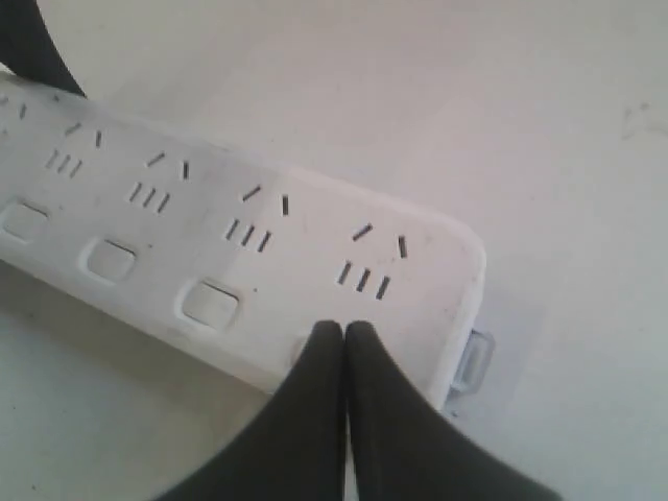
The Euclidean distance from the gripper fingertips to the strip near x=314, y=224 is 45 millimeters.
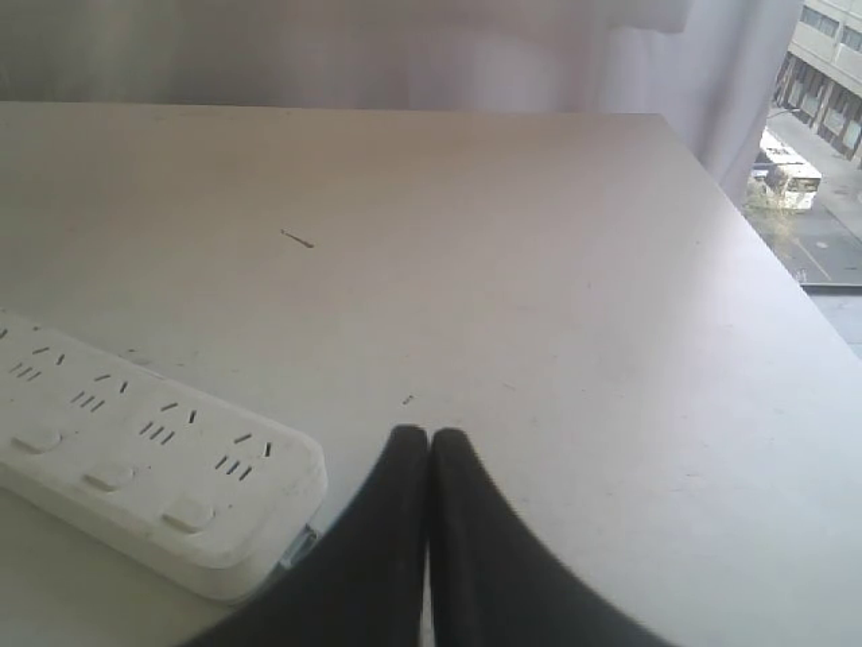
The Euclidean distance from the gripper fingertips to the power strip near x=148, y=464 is 156 millimeters.
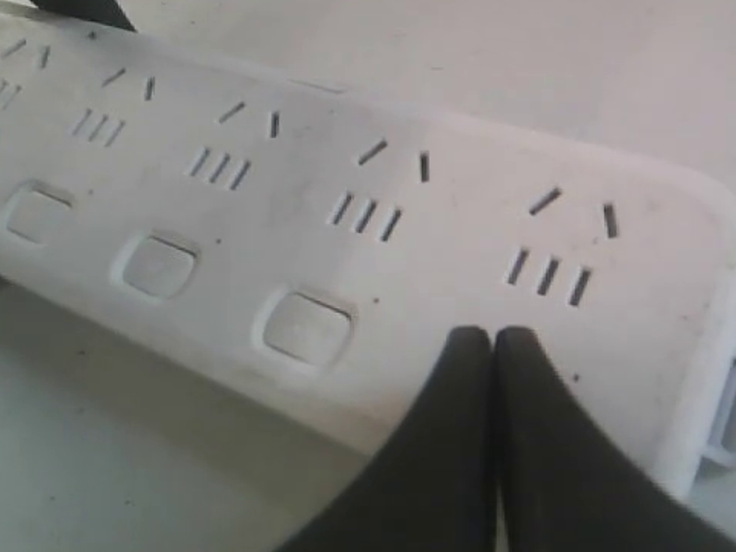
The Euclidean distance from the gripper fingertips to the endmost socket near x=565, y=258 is 27 millimeters.
